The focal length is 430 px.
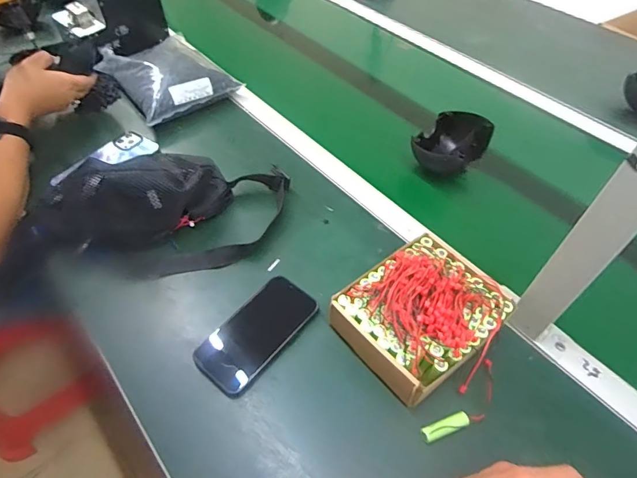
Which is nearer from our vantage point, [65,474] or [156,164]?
[156,164]

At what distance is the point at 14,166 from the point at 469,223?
707 millimetres

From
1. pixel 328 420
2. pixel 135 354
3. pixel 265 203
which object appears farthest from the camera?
pixel 265 203

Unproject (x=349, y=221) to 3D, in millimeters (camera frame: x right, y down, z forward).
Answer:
(44, -25, 622)

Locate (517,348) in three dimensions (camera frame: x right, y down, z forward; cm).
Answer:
(22.8, 12.5, 50.6)

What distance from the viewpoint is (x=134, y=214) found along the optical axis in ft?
1.789

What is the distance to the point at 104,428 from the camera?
1115 mm

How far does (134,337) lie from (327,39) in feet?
3.423

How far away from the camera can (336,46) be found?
1267mm

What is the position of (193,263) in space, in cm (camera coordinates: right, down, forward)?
(-16.5, 3.2, 56.4)

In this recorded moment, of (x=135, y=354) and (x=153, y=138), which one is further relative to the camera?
(x=153, y=138)

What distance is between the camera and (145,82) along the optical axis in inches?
28.94

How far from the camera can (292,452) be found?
42.9 cm

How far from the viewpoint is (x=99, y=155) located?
0.680 metres

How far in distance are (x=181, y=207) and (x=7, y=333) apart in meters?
0.615

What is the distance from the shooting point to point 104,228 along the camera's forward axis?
1.823ft

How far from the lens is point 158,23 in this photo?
2.847 ft

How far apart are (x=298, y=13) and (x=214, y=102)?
638mm

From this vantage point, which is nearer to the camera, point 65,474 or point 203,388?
point 203,388

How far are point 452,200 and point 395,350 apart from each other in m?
0.371

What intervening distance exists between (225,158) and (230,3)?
0.996 meters

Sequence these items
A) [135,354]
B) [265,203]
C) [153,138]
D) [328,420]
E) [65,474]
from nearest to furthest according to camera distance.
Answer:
[328,420] < [135,354] < [265,203] < [153,138] < [65,474]

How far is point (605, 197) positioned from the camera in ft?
1.215
